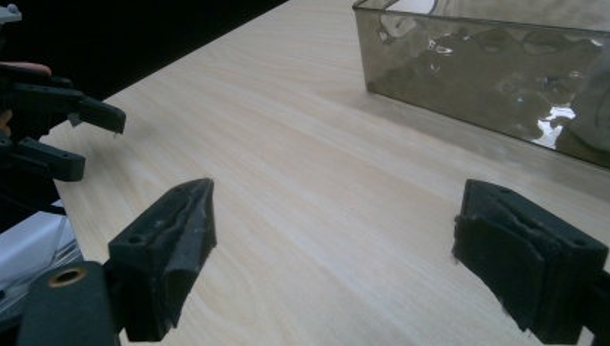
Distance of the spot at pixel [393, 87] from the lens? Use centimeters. Approximately 26.9 centimeters.
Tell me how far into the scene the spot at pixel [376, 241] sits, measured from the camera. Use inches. Approximately 7.4 inches.
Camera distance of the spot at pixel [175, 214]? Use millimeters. Approximately 75 millimeters.
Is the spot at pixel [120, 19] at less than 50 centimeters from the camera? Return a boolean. False
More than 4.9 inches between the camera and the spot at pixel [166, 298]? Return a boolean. False
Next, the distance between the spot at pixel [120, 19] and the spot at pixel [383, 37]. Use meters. Approximately 0.936 meters.
